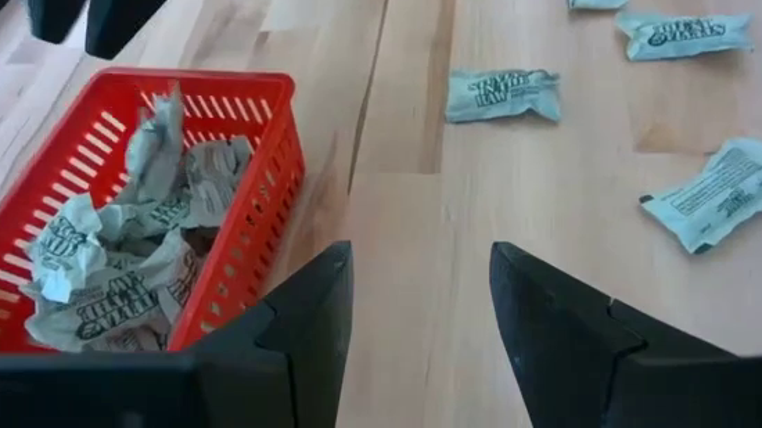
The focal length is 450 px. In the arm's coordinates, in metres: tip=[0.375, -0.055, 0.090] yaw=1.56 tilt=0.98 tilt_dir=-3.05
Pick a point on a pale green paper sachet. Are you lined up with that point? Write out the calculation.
Pale green paper sachet: at (752, 177)
Where the gripper would land, going straight down: (441, 352)
Error right in the image: about 0.129 m
Error up in the image: about 0.055 m
Image right, in the arm's axes = (cos(yaw), sin(yaw)) = (cos(1.56), sin(1.56)) = (0.011, 1.000)
Image up, in the arm's axes = (-sin(yaw), cos(yaw)) = (-1.000, 0.011)
Move = error right * image right + error up * image up = 0.129 * (0.011, 1.000) + 0.055 * (-1.000, 0.011) = (-0.054, 0.130) m
New position = tip + move = (0.375, -0.055) + (-0.054, 0.130) = (0.321, 0.075) m
Length of the move = sqrt((-0.054)^2 + 0.130^2) = 0.141 m
Lined up (within 0.02 m)? 0.141 >= 0.02, so no
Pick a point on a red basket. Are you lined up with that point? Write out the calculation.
Red basket: at (237, 103)
Where the gripper would land, going straight down: (441, 352)
Error right in the image: about -0.083 m
Error up in the image: about 0.103 m
Image right, in the arm's axes = (cos(yaw), sin(yaw)) = (cos(1.56), sin(1.56)) = (0.011, 1.000)
Image up, in the arm's axes = (-sin(yaw), cos(yaw)) = (-1.000, 0.011)
Move = error right * image right + error up * image up = -0.083 * (0.011, 1.000) + 0.103 * (-1.000, 0.011) = (-0.104, -0.082) m
New position = tip + move = (0.375, -0.055) + (-0.104, -0.082) = (0.271, -0.137) m
Length of the move = sqrt((-0.104)^2 + (-0.082)^2) = 0.132 m
Lined up (within 0.02 m)? 0.132 >= 0.02, so no
